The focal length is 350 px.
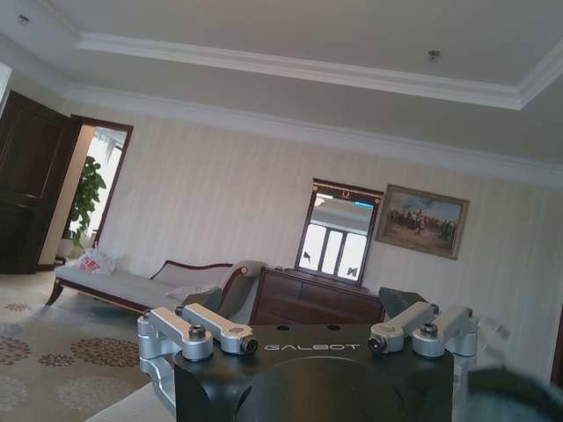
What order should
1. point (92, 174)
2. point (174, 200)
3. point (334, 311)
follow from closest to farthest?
point (334, 311) < point (174, 200) < point (92, 174)

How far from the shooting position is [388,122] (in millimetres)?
3300

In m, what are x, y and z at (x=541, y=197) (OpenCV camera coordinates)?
(2.506, -0.167, 3.314)

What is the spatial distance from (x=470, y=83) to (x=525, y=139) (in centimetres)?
86.6

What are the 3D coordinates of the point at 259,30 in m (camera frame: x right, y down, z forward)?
(-0.167, -1.360, 2.546)

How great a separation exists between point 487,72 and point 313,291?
7.181ft

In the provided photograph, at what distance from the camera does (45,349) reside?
2356mm

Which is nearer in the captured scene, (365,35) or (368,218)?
(365,35)

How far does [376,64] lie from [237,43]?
111.1 centimetres

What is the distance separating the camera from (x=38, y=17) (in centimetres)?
282.9

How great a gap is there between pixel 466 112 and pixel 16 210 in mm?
4571

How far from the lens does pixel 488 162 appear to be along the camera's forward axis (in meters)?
3.437

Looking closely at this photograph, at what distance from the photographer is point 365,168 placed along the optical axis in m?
3.642

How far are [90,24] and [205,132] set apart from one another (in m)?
1.445

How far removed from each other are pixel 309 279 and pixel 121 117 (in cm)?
293.1

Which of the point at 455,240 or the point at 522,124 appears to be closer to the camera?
the point at 522,124

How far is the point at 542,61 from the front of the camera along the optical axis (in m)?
2.202

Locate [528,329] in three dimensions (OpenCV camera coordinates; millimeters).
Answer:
(2278, 1060, 3172)

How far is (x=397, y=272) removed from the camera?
3448 mm

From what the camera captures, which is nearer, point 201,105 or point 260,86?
point 260,86

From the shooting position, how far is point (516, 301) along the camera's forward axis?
3225mm

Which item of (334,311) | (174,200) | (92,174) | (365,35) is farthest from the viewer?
(92,174)

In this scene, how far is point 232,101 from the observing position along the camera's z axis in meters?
3.635
